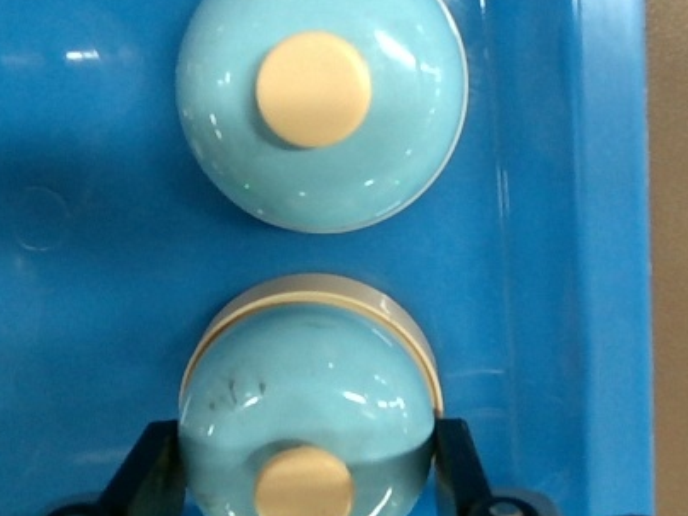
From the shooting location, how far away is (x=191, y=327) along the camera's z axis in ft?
0.557

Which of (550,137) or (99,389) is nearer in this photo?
(550,137)

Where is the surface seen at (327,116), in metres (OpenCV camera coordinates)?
(-0.003, -0.024, 0.112)

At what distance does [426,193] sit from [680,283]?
69mm

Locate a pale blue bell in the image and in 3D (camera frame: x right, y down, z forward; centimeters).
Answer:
(310,431), at (-0.7, 3.5, 13.6)

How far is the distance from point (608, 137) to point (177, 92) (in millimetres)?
83

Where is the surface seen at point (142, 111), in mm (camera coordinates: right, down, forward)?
(-48, -35, 155)

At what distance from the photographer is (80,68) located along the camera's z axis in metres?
0.152

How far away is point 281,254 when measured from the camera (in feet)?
0.537

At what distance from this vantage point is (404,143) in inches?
4.79

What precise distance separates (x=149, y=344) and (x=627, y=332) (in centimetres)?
11.4

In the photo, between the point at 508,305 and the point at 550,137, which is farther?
the point at 508,305

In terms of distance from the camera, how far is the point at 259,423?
0.137 m

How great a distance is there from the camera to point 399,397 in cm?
14.1

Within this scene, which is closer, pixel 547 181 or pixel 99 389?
pixel 547 181

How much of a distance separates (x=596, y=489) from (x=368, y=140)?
9.0 centimetres

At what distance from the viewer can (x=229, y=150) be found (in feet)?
0.399

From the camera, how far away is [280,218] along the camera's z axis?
13.2 centimetres
